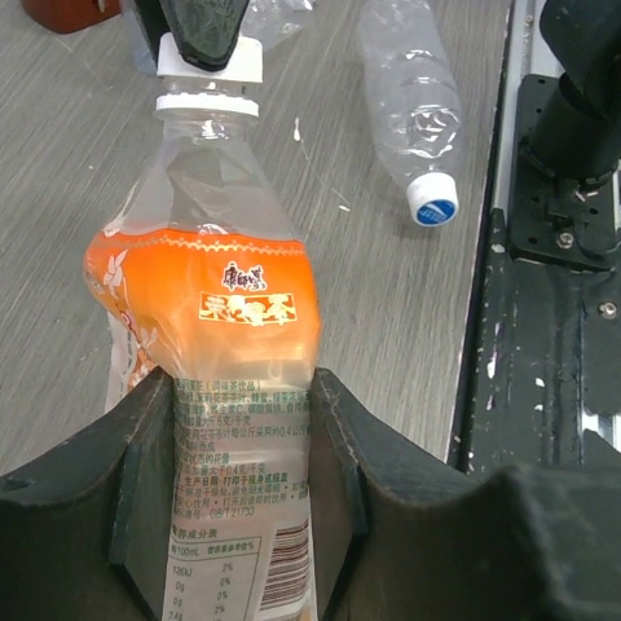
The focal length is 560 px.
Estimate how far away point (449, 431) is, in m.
0.319
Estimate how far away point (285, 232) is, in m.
0.144
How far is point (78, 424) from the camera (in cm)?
32.0
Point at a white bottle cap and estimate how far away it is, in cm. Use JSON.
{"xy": [430, 193], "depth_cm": 36.8}
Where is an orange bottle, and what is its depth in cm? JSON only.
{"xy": [198, 264], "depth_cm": 13.0}
